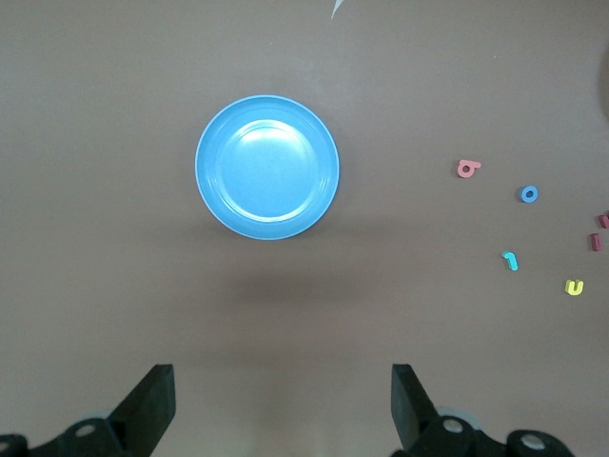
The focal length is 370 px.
Query: You're looking through the wrist camera. How would you move to aim straight at the blue plate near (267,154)?
Result: Approximately 4.6 cm to the left and 14.0 cm up.
Query: How far should the end effector advance along its axis to be level with the blue plate?
Result: Estimated 36.8 cm.
